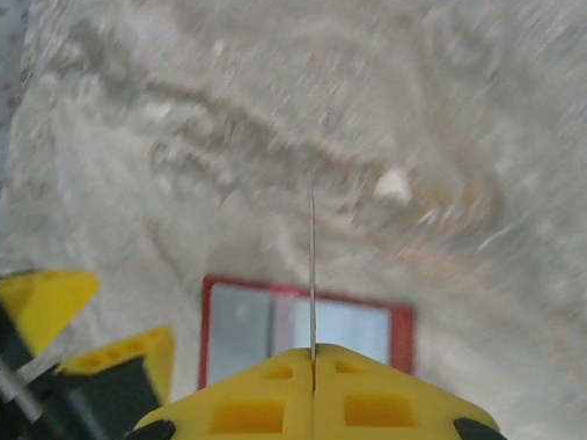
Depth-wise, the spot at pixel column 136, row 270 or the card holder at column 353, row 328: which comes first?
The card holder at column 353, row 328.
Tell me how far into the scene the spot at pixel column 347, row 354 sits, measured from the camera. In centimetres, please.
~8.6 centimetres.
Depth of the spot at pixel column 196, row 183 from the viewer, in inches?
~13.6 inches.
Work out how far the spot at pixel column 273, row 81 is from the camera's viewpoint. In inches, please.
~11.8 inches.
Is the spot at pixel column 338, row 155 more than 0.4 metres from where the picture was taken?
No.
